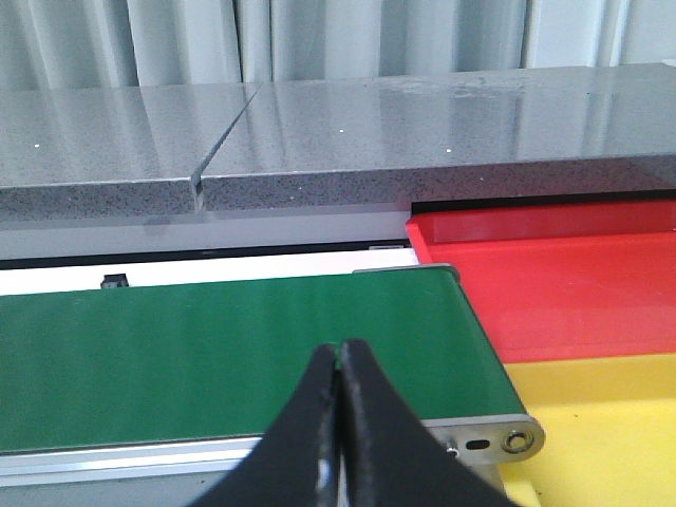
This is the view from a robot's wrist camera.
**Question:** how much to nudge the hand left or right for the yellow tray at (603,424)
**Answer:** 16.4 centimeters to the right

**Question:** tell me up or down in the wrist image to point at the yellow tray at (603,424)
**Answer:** down

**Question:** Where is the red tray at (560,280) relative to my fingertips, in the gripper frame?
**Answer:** 20.6 centimeters to the right, then 13.1 centimeters down, then 33.6 centimeters forward

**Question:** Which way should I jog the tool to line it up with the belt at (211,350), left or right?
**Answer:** left

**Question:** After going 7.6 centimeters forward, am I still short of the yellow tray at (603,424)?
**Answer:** yep

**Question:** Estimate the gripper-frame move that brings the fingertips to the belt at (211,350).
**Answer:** 7.4 centimeters to the left, then 9.4 centimeters down, then 16.3 centimeters forward

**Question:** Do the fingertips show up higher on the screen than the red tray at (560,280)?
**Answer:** nope

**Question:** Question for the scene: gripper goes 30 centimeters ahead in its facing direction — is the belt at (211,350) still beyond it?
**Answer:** nope

